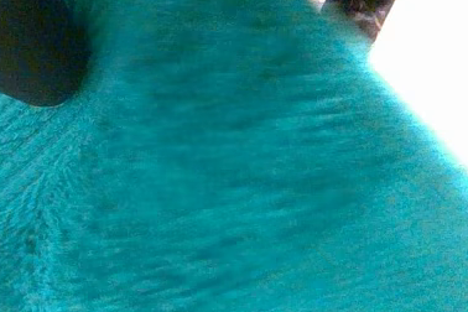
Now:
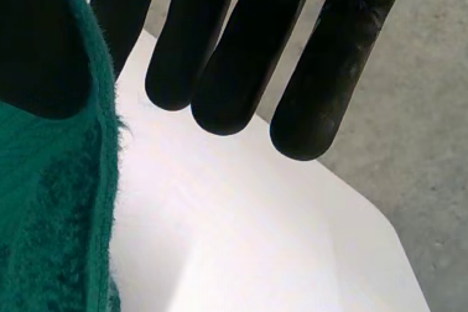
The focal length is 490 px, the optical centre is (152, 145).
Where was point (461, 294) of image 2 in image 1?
out of view
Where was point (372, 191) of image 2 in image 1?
out of view
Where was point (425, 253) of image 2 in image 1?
out of view
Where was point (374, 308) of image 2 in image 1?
out of view
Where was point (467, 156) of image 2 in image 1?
out of view
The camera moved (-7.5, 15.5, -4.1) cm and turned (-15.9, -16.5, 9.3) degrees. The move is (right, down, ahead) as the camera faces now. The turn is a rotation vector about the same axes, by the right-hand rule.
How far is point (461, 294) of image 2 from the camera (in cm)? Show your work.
Match in image 1: out of view, so can't triangulate
Depth ≈ 69.1 cm
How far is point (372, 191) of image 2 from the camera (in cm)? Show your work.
Match in image 1: out of view, so can't triangulate
Depth ≈ 68.1 cm
